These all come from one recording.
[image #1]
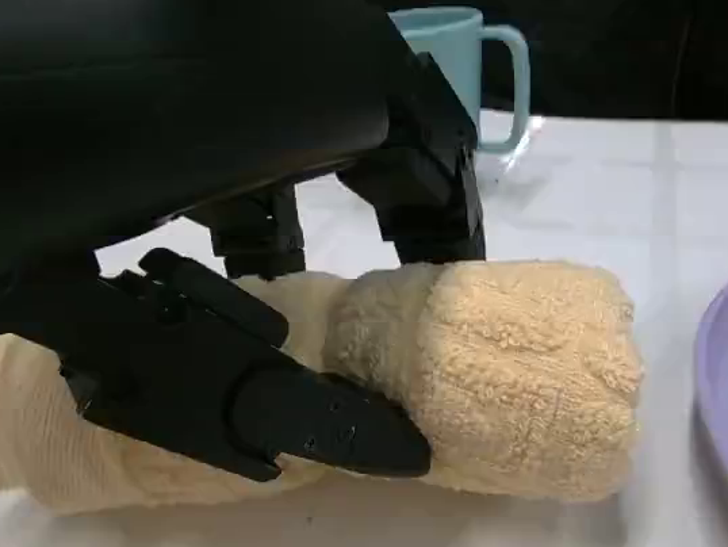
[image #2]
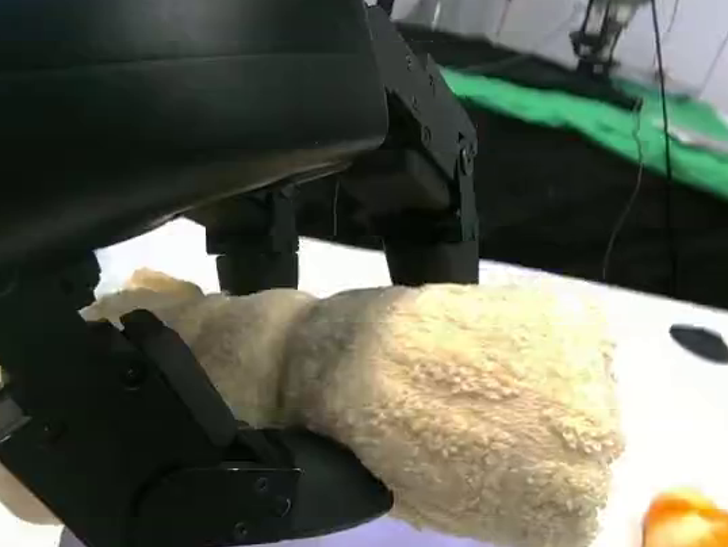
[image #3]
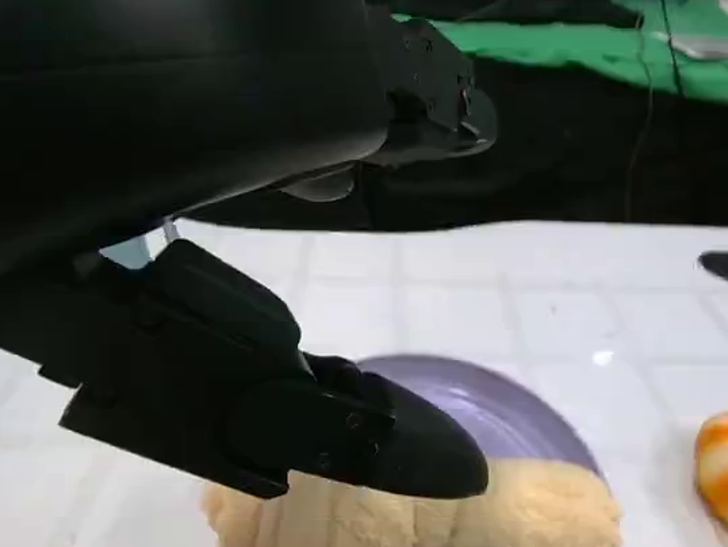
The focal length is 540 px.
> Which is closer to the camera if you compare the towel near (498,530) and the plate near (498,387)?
the towel
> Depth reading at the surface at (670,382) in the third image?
14.3 inches
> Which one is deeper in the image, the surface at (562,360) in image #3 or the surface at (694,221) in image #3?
the surface at (694,221) in image #3
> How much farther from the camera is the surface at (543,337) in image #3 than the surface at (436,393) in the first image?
11.7 inches
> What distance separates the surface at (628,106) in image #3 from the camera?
29.7 inches
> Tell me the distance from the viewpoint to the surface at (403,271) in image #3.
19.4 inches
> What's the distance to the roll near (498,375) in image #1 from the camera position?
4.3 inches
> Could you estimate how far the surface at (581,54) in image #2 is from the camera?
43.7 inches
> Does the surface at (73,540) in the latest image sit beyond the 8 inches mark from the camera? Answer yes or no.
yes
